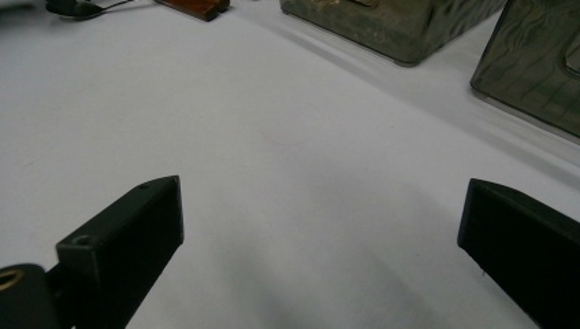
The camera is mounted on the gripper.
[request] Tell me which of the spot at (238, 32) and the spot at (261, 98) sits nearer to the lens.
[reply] The spot at (261, 98).
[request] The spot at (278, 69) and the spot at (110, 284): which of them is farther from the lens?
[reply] The spot at (278, 69).
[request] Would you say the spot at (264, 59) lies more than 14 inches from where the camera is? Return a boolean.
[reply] False
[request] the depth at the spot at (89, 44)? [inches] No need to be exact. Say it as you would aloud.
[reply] Eleven inches.
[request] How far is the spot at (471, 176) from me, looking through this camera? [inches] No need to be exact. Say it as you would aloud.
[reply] Six inches.
